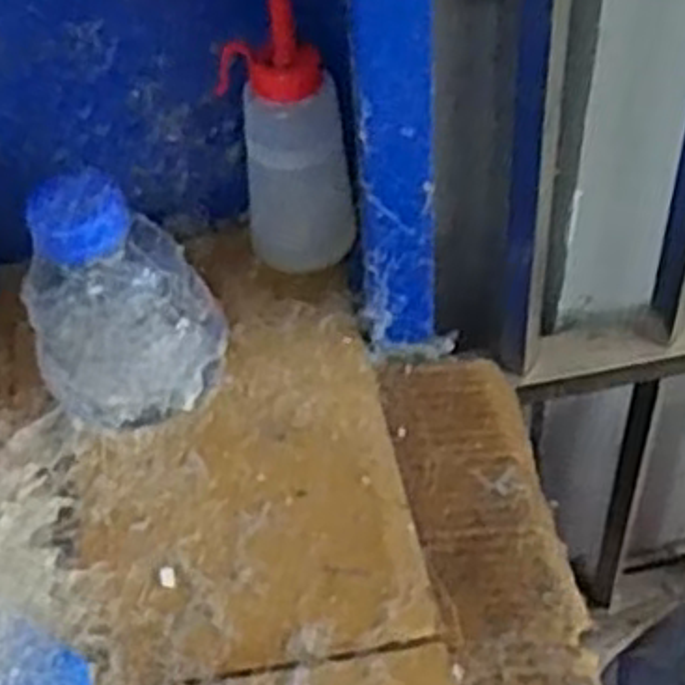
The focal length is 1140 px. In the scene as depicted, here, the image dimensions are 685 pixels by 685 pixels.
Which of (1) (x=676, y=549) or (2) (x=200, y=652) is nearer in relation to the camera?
(2) (x=200, y=652)

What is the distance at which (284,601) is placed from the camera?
1.499 ft

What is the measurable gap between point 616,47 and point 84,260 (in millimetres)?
348

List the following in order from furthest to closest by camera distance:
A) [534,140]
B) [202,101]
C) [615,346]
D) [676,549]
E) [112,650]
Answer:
[676,549]
[615,346]
[534,140]
[202,101]
[112,650]

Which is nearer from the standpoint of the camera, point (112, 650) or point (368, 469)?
point (112, 650)

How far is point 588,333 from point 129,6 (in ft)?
1.388

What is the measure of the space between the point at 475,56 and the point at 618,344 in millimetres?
218

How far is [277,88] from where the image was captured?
1.655 feet

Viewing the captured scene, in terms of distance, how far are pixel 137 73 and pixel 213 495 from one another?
19.7 centimetres

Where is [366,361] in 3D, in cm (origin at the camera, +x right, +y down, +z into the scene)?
(1.1, 0.9, 53.3)

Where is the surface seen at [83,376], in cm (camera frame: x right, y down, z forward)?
(-11.3, 1.5, 49.3)

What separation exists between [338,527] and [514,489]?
0.261 ft

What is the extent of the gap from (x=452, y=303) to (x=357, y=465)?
452 mm

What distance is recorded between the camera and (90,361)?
19.23 inches

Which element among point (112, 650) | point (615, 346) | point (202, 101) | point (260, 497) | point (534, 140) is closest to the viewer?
point (112, 650)

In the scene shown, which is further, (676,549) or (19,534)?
(676,549)

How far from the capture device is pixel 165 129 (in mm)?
548

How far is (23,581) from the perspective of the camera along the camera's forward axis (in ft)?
1.520

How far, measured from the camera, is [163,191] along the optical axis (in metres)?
0.569

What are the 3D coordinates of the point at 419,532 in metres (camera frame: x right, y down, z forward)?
(0.032, 0.080, 0.483)

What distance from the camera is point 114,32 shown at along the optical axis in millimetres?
508

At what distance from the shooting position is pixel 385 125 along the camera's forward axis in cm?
44.5

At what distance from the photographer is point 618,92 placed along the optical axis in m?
0.678
